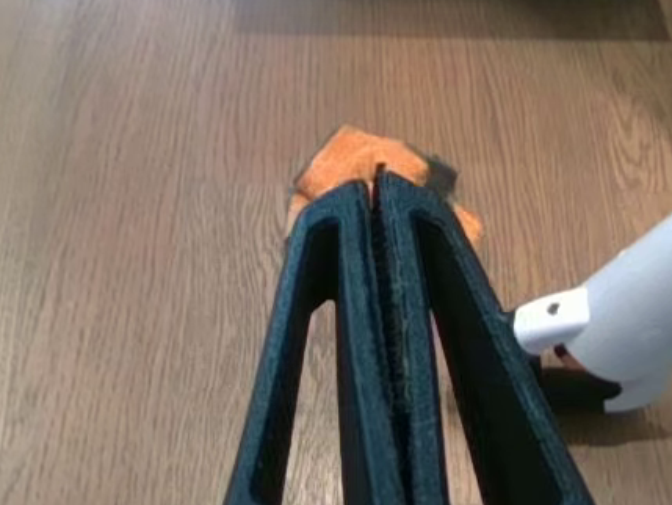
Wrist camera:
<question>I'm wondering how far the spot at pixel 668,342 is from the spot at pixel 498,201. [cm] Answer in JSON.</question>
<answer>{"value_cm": 28.2}</answer>
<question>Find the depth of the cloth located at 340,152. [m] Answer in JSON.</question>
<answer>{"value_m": 0.911}</answer>
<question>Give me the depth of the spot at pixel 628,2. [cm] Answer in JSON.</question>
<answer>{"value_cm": 108.3}</answer>
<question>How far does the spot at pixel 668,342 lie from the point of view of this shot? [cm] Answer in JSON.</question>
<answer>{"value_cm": 67.2}</answer>
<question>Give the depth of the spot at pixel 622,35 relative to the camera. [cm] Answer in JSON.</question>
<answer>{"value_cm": 105.5}</answer>
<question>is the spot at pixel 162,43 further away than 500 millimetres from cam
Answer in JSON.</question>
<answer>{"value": true}</answer>
